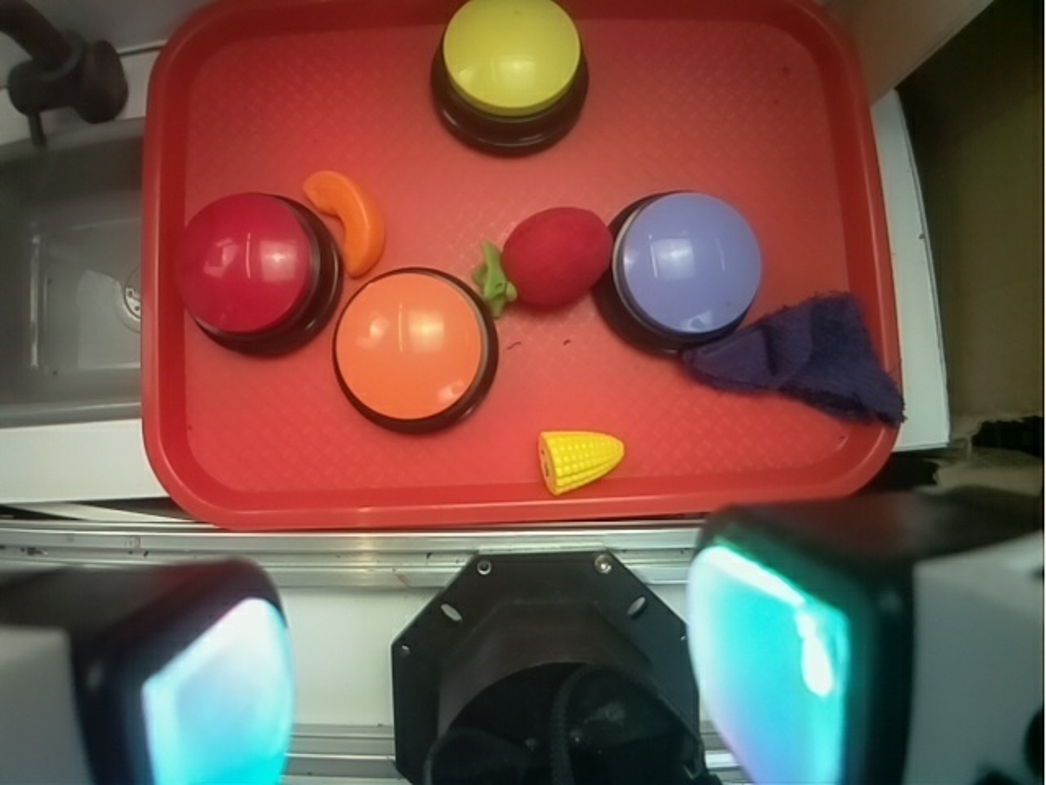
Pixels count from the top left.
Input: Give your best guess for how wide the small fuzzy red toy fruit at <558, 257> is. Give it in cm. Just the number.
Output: 5.3
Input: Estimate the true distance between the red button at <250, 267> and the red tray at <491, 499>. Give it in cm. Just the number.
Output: 16.7
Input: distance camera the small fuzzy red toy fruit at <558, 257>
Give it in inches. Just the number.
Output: 10.0
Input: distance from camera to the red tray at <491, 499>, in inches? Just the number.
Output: 11.1
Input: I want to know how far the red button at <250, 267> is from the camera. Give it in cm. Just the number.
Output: 26.1
